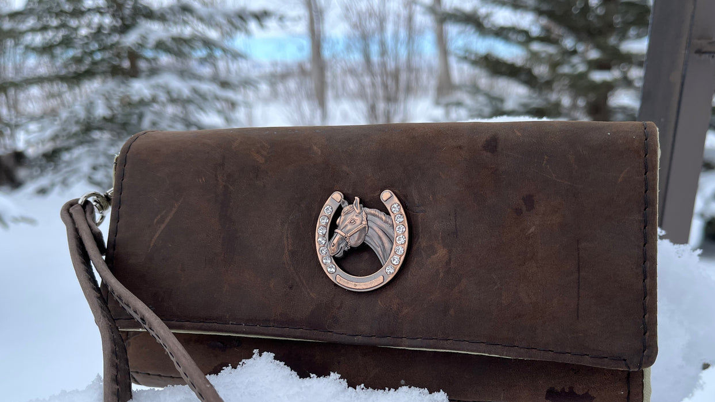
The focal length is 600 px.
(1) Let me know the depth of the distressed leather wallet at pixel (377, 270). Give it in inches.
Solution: ~9.0 in.
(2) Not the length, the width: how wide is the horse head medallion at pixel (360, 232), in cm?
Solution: ~3.7 cm.
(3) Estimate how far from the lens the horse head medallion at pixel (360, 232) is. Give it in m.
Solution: ~0.228 m.
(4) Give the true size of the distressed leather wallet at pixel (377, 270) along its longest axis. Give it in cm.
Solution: ~21.6 cm.
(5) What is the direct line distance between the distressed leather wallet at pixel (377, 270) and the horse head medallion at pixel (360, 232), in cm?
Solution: ~1.6 cm.
